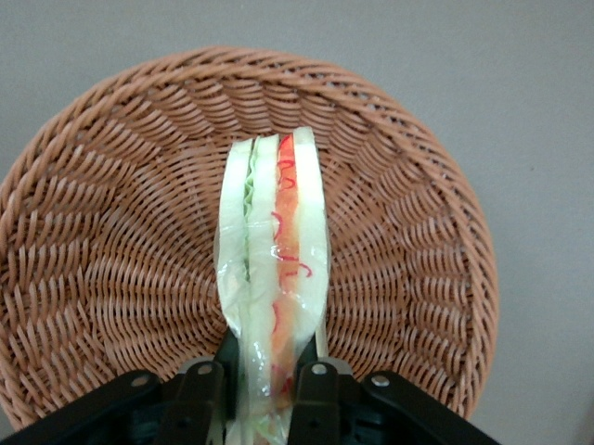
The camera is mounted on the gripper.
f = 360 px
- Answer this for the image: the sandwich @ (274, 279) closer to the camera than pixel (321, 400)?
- nope
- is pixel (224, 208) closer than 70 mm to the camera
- nope
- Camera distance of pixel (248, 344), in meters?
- It's 0.136 m away.
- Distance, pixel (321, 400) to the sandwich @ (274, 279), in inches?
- They're about 2.2 in apart.
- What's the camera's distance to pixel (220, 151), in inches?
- About 9.1 in.
